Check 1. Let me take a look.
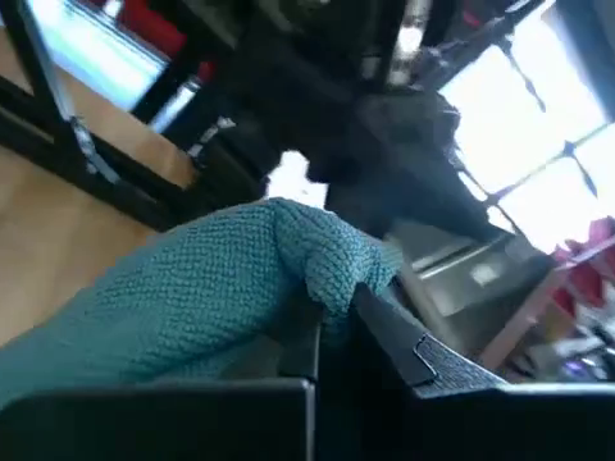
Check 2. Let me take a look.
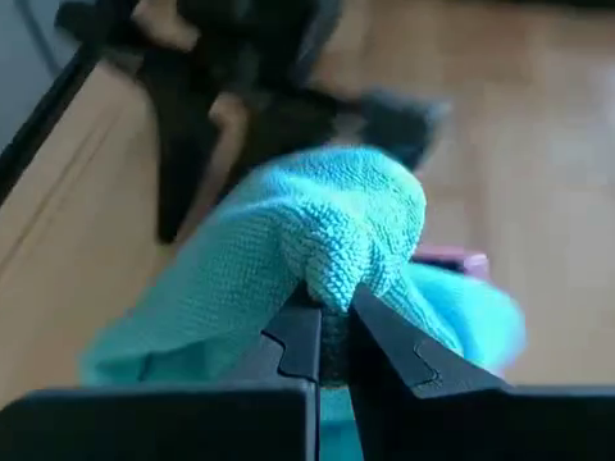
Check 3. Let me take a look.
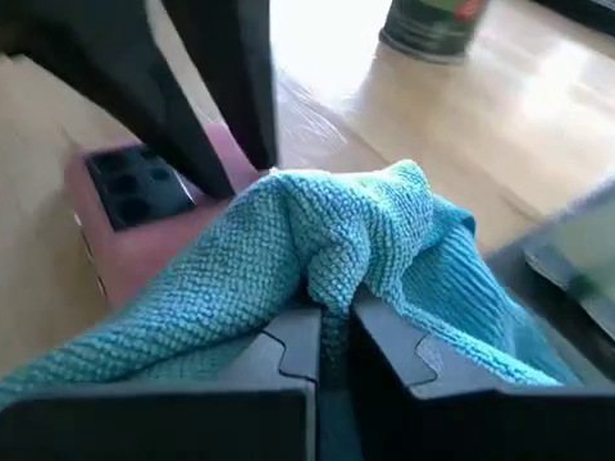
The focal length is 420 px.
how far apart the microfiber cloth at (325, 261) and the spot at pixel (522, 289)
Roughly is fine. about 4 inches
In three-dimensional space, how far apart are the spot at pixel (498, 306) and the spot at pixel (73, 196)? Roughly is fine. about 5 inches
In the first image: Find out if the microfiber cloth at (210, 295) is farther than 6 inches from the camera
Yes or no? no
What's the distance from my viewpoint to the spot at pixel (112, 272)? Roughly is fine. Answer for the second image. about 8 inches
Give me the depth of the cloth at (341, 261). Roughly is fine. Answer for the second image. about 4 inches
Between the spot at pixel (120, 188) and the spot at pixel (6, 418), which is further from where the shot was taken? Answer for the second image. the spot at pixel (120, 188)
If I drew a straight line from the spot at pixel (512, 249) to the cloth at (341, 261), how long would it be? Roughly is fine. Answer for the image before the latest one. about 7 inches
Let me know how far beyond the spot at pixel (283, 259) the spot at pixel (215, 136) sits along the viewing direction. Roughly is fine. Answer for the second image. about 4 inches
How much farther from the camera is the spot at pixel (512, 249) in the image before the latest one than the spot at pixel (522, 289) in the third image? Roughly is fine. 3 inches
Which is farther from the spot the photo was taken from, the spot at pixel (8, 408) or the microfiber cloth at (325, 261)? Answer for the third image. the microfiber cloth at (325, 261)
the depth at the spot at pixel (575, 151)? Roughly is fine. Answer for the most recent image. about 9 inches
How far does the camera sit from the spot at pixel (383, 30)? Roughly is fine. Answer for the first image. about 8 inches
